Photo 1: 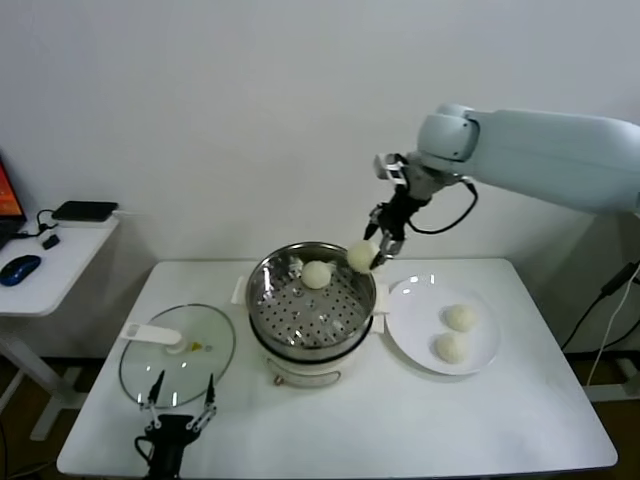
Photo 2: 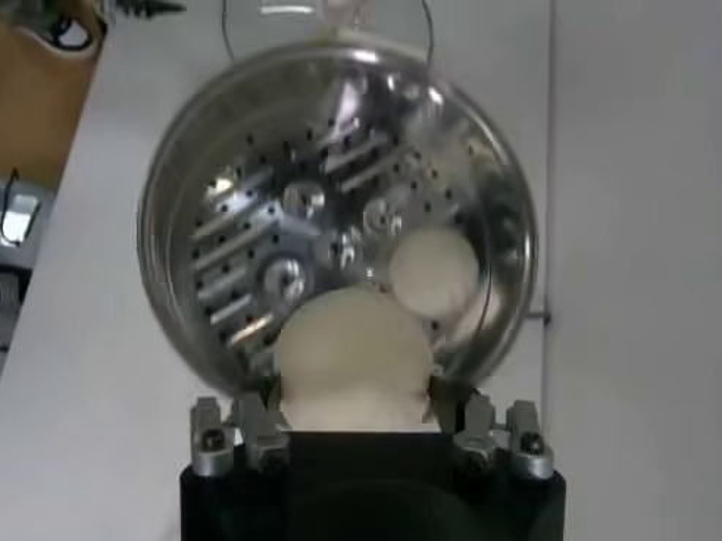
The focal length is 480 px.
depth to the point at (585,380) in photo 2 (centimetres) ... 58
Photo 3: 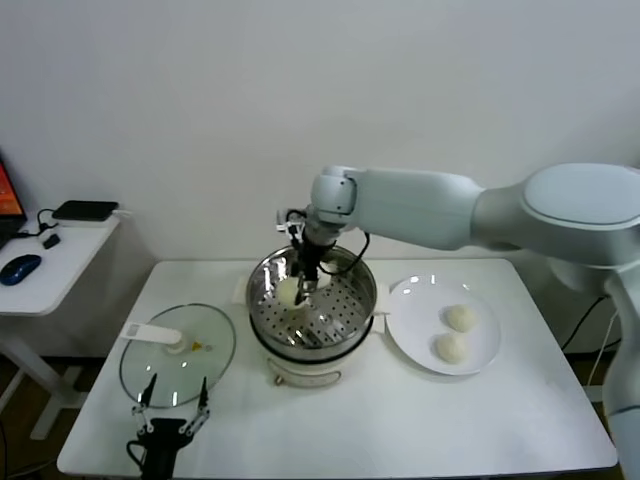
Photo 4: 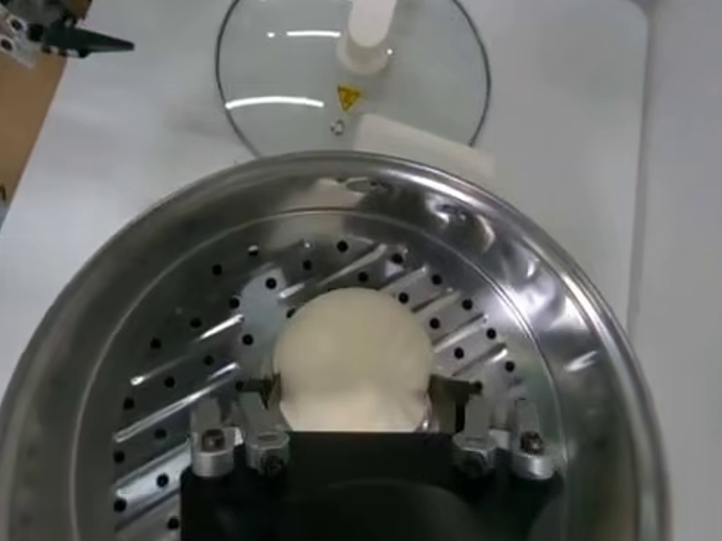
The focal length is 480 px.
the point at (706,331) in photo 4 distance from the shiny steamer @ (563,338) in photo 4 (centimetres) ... 29
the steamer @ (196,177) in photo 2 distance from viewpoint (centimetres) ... 40
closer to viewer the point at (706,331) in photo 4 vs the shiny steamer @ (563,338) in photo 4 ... shiny steamer @ (563,338) in photo 4
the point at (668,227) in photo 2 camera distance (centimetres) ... 66
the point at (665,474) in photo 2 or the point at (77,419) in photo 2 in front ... point at (77,419) in photo 2
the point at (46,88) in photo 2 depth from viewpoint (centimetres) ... 133
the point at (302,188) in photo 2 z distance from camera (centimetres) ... 42
